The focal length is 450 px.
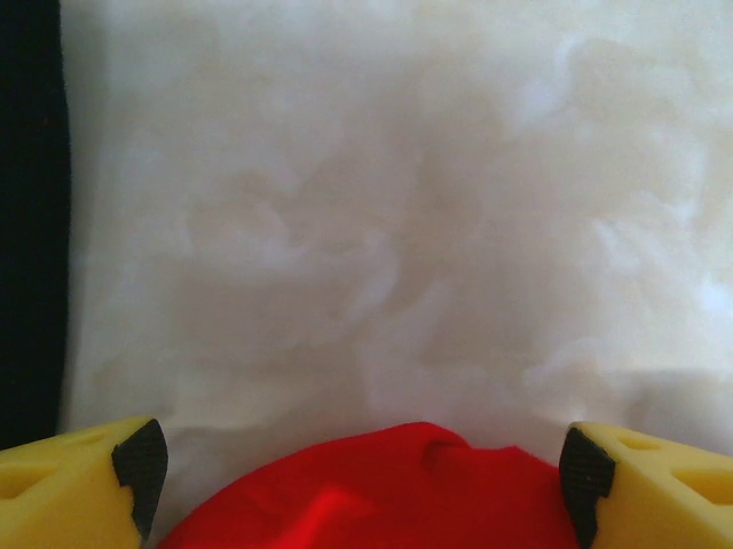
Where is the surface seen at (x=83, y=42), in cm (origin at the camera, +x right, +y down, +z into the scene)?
(-6.5, -5.5, 10.4)

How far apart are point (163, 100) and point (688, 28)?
12.9 centimetres

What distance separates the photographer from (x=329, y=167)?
0.107 meters

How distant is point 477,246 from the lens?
0.108 m

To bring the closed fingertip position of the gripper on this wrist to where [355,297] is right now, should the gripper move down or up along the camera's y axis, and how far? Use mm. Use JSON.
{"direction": "up", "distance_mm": 30}

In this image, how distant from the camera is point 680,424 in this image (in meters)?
0.109

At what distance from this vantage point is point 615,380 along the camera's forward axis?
0.357ft

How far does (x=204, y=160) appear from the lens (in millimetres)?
106

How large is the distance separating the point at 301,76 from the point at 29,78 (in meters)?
0.056

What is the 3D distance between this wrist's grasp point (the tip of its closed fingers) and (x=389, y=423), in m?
0.014

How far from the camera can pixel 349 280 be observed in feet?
0.349

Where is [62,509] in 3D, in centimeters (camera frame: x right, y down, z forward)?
(-4.3, 3.4, 6.5)

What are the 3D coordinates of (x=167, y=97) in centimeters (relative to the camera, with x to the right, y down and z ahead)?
(-4.5, -4.3, 10.5)

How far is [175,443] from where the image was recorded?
10.4 cm

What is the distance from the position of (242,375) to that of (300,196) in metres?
0.044

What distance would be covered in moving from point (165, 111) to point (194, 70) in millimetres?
12

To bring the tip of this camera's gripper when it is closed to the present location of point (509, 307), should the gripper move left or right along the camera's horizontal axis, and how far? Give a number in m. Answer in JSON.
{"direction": "right", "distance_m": 0.035}

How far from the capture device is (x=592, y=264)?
4.28 inches

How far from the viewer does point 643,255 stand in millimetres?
109

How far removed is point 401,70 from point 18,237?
0.092 m

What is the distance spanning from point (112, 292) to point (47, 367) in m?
0.021

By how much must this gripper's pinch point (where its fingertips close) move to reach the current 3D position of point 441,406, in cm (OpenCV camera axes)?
(1.9, -0.4, 1.3)
